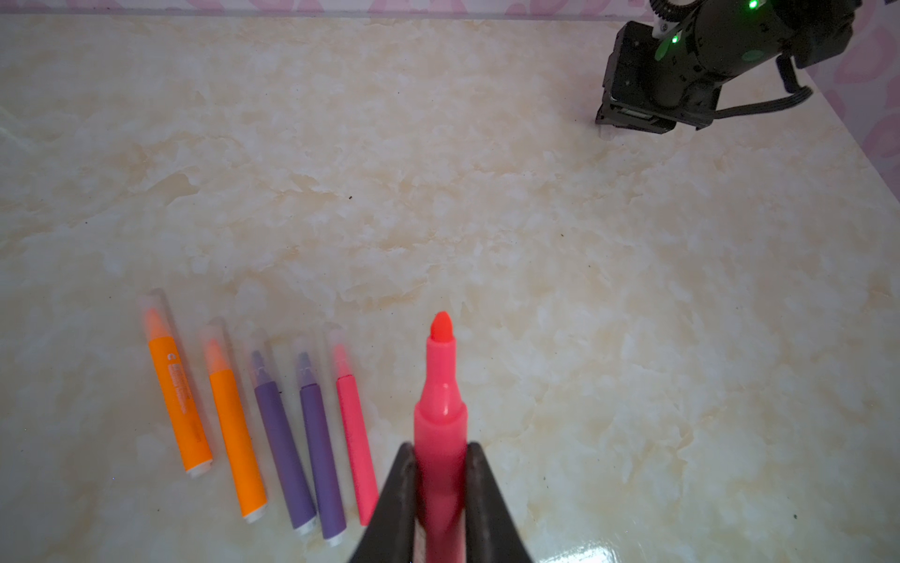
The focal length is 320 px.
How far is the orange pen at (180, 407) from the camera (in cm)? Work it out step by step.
Real size ~ 13.8 cm
Edge pixels: (144, 295), (202, 474)
Size in the image = sqrt((202 - 144)**2 + (474 - 295)**2) = 188 px
Distance from the camera = focal length * real size / size in the image = 320 * 13.8 / 188 = 23.5 cm
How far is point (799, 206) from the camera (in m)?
0.381
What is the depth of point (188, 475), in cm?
21.9
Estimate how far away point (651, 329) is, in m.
0.302
